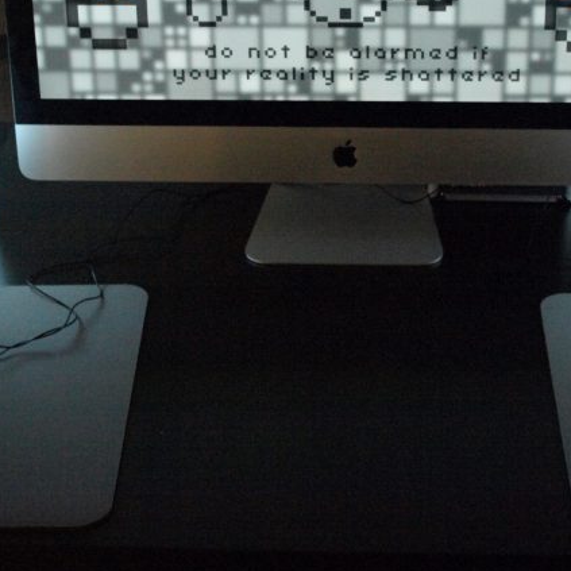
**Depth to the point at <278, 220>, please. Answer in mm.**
~1918 mm.

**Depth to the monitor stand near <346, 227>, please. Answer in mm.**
~1909 mm.

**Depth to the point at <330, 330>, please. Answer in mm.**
~1773 mm.

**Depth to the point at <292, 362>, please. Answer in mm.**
~1730 mm.

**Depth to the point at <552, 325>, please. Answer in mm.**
~1772 mm.

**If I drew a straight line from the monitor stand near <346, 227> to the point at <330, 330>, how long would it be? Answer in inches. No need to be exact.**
~6 in.

